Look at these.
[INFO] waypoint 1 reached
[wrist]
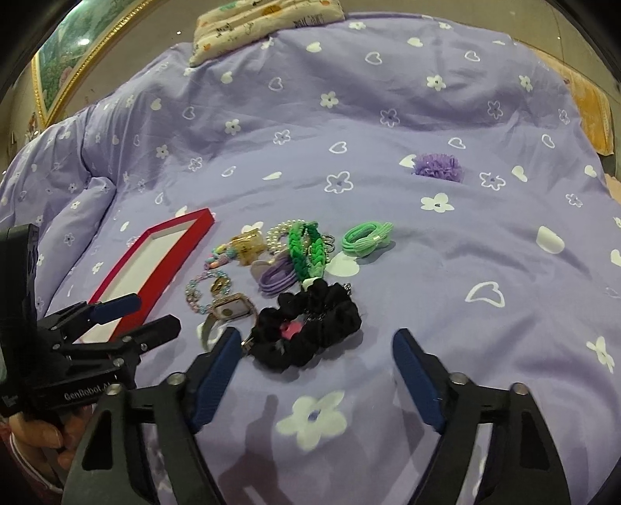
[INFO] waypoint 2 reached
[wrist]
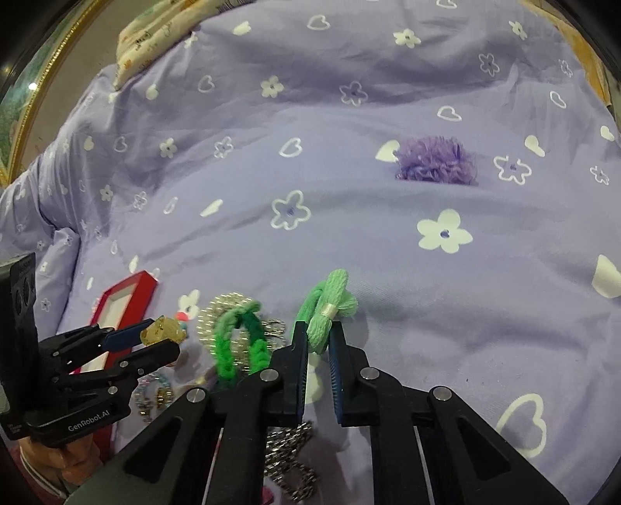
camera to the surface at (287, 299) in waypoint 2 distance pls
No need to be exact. Estimated at 18cm.
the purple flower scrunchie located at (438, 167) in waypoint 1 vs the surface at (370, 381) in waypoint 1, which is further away That's the purple flower scrunchie located at (438, 167) in waypoint 1.
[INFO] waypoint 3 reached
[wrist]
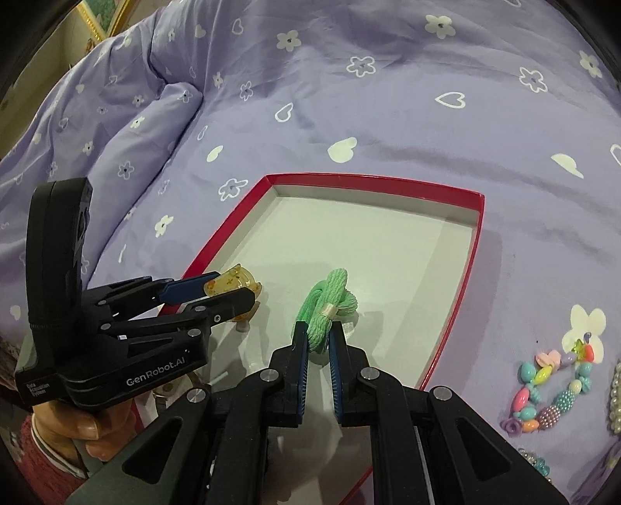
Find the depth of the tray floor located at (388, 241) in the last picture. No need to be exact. Around 16cm.
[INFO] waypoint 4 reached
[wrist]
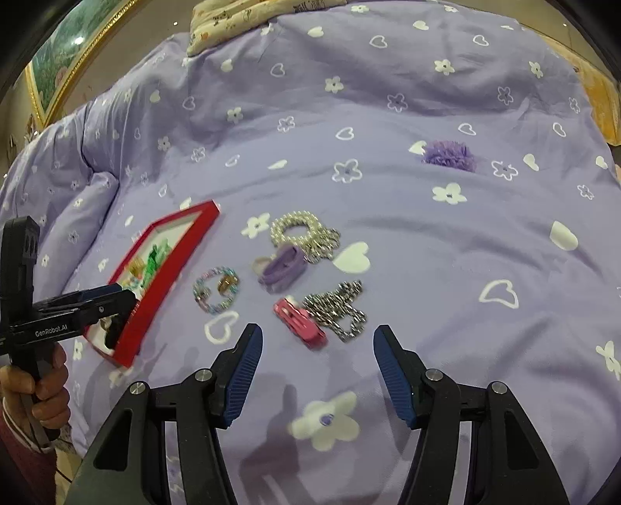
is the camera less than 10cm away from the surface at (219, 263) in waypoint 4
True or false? False.
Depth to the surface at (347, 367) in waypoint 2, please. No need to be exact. 8cm or so.
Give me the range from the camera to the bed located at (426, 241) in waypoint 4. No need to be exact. About 21cm from the camera.
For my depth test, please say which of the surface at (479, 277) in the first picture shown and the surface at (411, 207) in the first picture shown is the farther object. The surface at (411, 207) in the first picture shown is the farther one.
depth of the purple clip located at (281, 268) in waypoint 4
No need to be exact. Maybe 23cm.
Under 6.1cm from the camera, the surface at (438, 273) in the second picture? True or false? False.
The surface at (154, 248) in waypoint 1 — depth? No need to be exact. About 40cm.
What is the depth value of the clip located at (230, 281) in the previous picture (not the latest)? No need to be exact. I'd say 17cm.
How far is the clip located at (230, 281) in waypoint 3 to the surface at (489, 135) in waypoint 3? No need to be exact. Around 26cm, point to point.
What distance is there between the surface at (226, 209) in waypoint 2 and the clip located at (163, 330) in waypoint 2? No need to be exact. Approximately 18cm.
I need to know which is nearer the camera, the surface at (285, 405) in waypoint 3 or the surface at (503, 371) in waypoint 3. The surface at (285, 405) in waypoint 3, it seems.
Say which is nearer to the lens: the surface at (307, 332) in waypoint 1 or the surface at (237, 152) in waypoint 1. It looks like the surface at (307, 332) in waypoint 1 is nearer.
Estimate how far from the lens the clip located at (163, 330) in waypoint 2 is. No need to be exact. I'd say 16cm.
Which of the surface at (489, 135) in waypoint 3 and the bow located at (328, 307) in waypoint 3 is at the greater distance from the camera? The surface at (489, 135) in waypoint 3, it's more distant.
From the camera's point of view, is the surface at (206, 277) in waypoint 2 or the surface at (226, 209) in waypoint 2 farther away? The surface at (226, 209) in waypoint 2 is deeper.
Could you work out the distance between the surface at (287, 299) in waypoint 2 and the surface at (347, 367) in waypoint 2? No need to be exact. They're about 10cm apart.
